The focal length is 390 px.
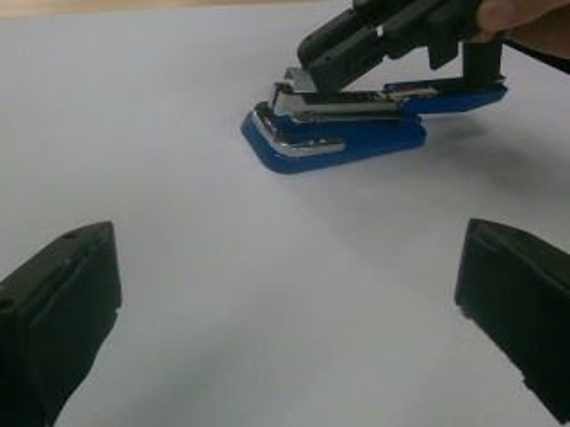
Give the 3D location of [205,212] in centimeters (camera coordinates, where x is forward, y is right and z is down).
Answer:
(20.1, -4.2, 0.0)

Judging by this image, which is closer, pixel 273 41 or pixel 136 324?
pixel 136 324

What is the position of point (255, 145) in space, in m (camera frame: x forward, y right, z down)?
(0.242, -0.019, -0.043)

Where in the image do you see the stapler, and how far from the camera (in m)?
(335,134), 0.253 m

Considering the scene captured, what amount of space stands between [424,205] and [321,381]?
140 millimetres

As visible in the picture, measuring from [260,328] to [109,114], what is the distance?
0.552 feet

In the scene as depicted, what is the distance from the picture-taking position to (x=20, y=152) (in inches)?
7.73

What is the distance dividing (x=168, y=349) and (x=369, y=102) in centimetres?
19.9

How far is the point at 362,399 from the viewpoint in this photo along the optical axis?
154 millimetres

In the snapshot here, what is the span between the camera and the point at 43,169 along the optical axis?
0.631 feet

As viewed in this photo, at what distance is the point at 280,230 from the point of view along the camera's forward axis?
0.673 ft

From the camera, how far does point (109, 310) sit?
0.272 ft

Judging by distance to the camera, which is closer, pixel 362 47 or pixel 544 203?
pixel 362 47

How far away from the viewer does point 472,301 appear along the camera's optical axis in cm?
9.1

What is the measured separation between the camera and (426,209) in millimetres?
249

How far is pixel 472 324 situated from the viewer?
0.195 m

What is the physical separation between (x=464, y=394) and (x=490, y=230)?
0.112 m

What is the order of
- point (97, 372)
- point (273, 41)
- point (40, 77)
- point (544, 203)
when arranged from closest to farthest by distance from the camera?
point (97, 372) → point (40, 77) → point (544, 203) → point (273, 41)
